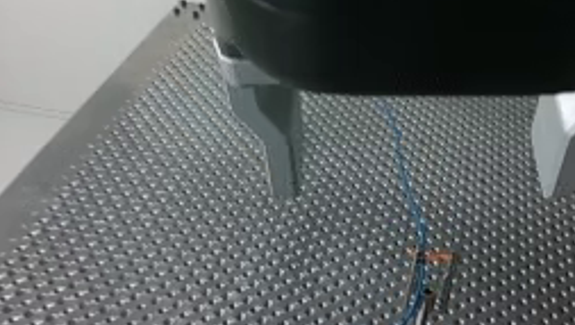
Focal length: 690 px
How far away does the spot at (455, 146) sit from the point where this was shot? It's about 86.0 centimetres away.
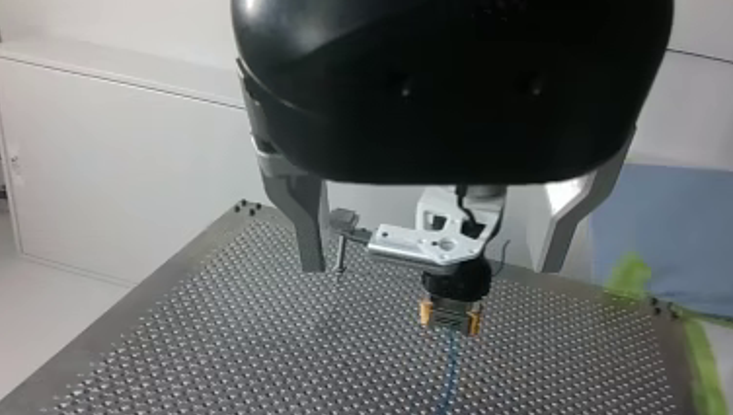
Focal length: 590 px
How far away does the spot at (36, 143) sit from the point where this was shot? It's about 184.8 centimetres away.
